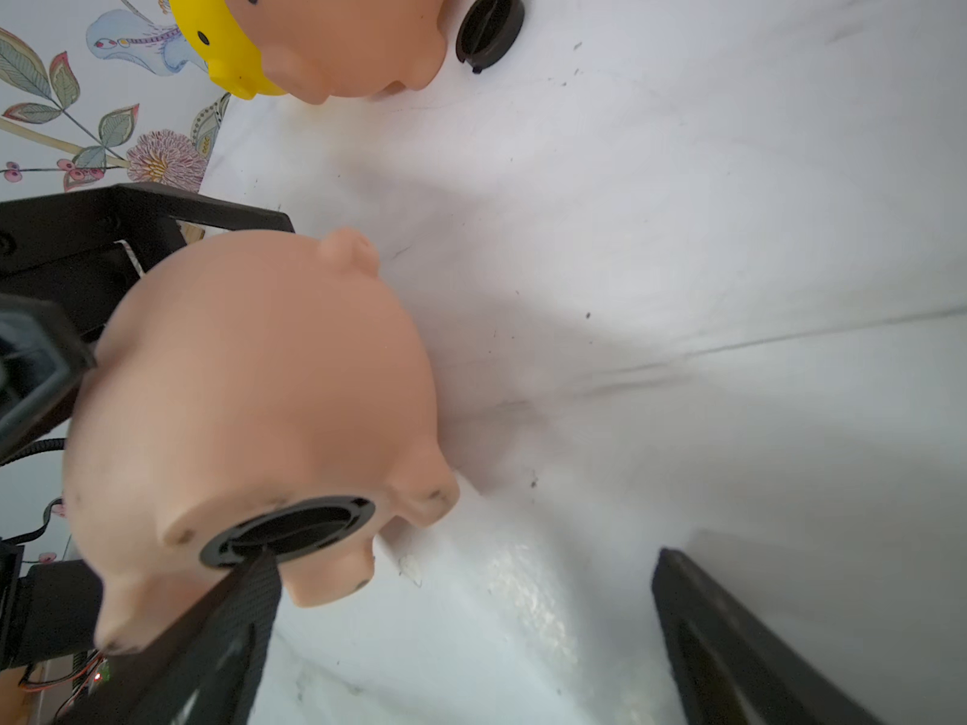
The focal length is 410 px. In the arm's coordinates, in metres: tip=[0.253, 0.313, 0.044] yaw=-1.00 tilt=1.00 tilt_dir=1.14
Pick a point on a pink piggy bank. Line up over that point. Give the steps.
Pink piggy bank: pixel (252, 429)
Going straight down, the gripper lands at: (538, 563)
Gap right in the image: about -0.024 m
Gap up in the image: about 0.030 m
Image right, in the arm's axes = (cos(yaw), sin(yaw)) = (cos(-1.00), sin(-1.00)) = (0.540, -0.841)
Image up, in the arm's axes = (-sin(yaw), cos(yaw)) = (0.841, 0.540)
Move = gap right * image right + gap up * image up = -0.024 * (0.540, -0.841) + 0.030 * (0.841, 0.540) = (0.012, 0.036) m
Target = tip + move = (0.253, 0.313) + (0.012, 0.036) = (0.265, 0.349) m
Distance to move = sqrt(0.012^2 + 0.036^2) = 0.038 m
Lined up before moving (within 0.02 m)? 0.038 >= 0.02, so no
